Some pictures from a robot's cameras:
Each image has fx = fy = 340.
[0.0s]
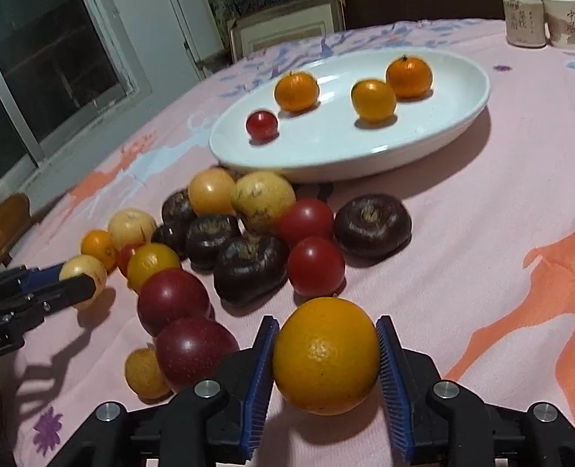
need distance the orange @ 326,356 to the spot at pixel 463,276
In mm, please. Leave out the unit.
89
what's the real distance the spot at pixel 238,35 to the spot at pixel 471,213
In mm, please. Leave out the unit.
1745
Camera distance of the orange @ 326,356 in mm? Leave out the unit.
94
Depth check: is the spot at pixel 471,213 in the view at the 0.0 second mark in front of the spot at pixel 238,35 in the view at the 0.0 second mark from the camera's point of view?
yes
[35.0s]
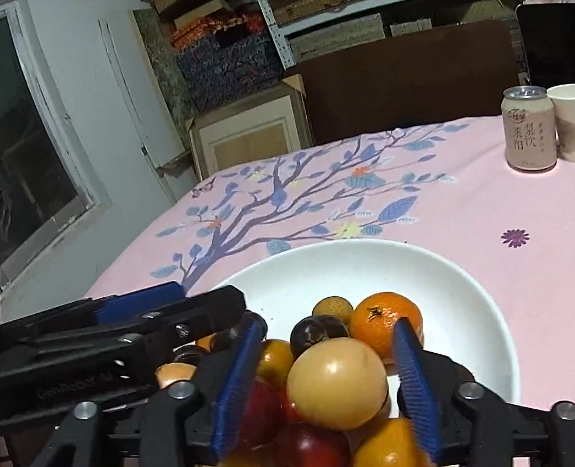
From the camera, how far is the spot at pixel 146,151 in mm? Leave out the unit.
1494
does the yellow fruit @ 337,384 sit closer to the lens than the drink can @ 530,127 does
yes
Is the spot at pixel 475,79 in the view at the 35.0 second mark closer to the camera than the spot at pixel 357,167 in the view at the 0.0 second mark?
no
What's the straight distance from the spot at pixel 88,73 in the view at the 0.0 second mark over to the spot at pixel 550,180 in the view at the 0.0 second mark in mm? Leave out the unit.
1650
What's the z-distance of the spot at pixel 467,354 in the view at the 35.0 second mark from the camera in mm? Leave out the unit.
167
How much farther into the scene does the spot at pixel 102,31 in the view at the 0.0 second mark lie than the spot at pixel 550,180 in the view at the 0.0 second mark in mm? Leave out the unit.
1007
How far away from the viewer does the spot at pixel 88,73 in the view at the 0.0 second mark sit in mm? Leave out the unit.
1208
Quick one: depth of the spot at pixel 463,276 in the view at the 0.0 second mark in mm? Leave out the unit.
145
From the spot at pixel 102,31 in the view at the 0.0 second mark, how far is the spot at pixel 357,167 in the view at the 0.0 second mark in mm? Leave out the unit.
1592
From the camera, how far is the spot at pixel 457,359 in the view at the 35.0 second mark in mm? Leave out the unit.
171
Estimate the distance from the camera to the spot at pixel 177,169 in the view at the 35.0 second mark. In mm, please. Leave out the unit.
1652
